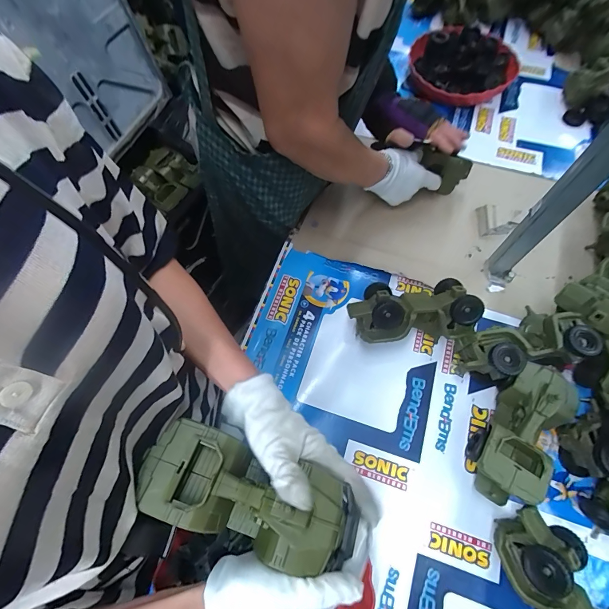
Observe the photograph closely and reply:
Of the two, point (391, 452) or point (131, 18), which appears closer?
point (391, 452)

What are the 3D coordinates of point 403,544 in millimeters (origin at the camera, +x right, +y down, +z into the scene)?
(128, 310, 433)

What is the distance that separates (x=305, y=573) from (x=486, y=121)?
2.898 ft

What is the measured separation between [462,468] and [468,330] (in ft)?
0.632

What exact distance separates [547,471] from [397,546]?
0.207m

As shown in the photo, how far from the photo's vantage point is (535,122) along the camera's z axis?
74.6cm

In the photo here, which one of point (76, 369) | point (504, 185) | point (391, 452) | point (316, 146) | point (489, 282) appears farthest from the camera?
point (504, 185)

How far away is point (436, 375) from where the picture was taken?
20.65 inches

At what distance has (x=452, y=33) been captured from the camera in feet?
2.656

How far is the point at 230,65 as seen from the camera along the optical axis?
36.6 centimetres

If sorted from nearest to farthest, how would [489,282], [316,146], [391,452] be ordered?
1. [316,146]
2. [391,452]
3. [489,282]

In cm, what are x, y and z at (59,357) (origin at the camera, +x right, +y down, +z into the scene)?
(-12.8, 2.8, 17.6)

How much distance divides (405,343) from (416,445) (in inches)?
6.00

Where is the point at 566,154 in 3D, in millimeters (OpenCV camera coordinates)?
(538, -309, 689)

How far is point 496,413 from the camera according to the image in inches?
19.08

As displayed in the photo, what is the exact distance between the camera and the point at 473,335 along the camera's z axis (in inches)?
18.61

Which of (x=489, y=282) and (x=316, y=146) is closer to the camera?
(x=316, y=146)

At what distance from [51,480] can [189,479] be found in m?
0.140

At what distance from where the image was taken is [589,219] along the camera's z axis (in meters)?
0.650

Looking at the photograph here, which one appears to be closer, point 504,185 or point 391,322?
point 391,322

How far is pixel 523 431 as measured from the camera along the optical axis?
43.8 centimetres

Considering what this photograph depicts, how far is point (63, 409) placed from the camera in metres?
0.184

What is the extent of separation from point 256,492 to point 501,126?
0.863m
